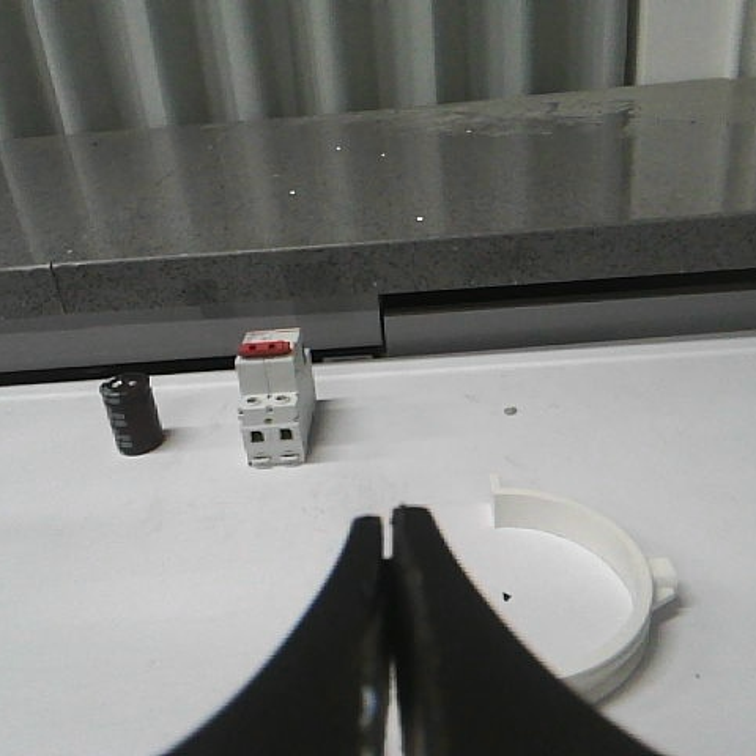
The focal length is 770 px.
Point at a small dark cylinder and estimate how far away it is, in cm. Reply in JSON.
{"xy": [128, 397], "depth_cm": 48.1}
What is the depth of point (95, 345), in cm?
59.3
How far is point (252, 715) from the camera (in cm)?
6.6
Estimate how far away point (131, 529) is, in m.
0.430
